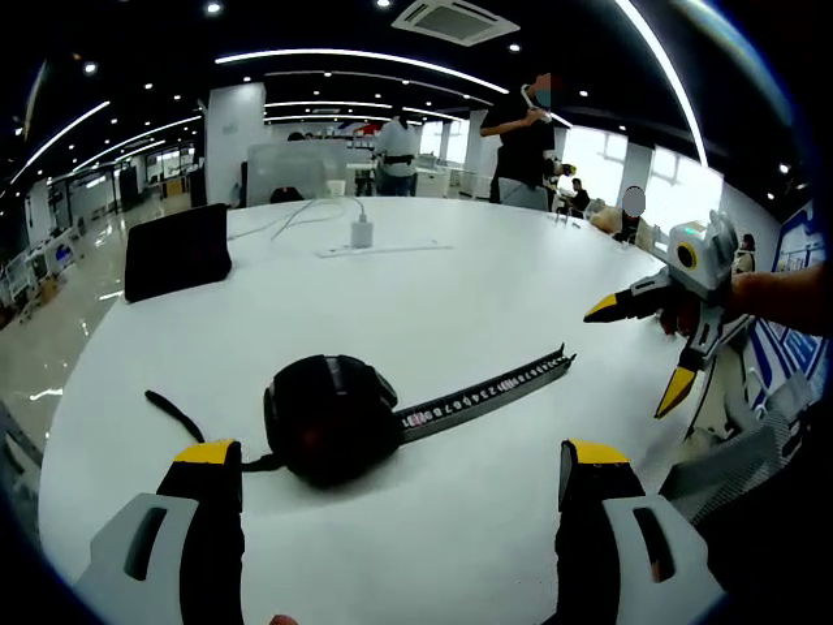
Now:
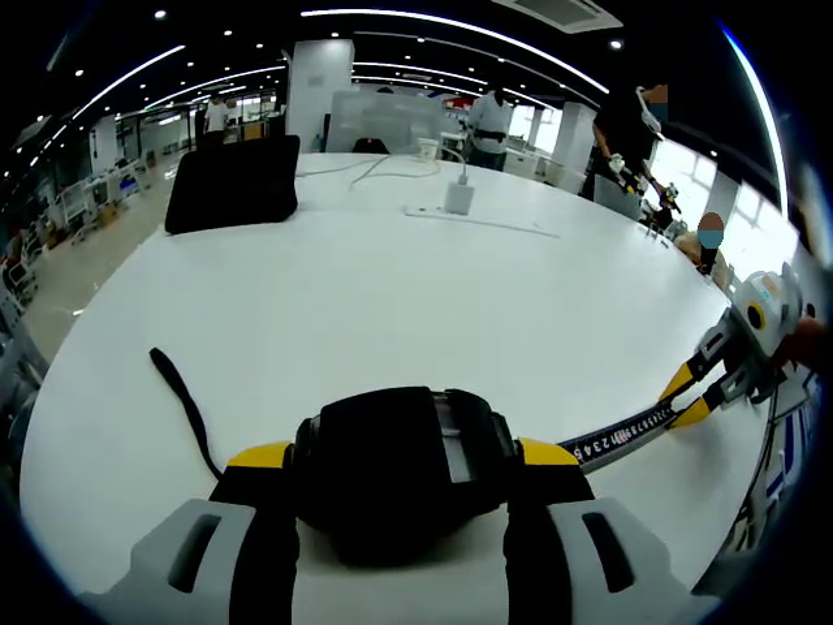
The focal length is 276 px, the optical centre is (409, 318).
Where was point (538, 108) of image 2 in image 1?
[446, 122]
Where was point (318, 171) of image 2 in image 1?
[245, 232]
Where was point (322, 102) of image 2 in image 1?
[237, 149]
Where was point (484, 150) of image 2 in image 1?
[395, 175]
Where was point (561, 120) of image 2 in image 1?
[469, 129]
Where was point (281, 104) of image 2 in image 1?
[200, 157]
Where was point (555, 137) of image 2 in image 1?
[464, 147]
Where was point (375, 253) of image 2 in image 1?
[298, 293]
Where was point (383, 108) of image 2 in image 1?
[295, 152]
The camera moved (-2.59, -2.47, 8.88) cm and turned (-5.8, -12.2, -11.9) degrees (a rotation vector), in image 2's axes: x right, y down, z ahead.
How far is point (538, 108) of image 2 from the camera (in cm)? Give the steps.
In image 1: (446, 122)
Lens distortion: too large to triangulate
Depth by eye ≈ 451.1 cm
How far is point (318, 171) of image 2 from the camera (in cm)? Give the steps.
In image 1: (245, 232)
Lens distortion: too large to triangulate
Depth by eye ≈ 60.9 cm
